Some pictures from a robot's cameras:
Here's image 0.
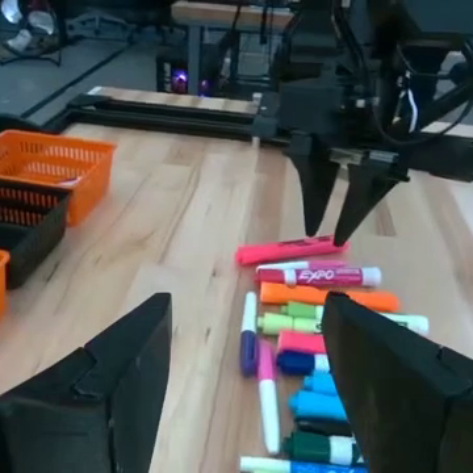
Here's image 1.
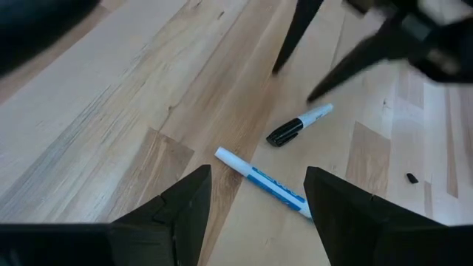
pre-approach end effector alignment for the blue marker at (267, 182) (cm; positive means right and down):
[+1.2, +4.2]
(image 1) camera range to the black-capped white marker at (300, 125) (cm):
21.6
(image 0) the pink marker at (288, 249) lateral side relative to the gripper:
right
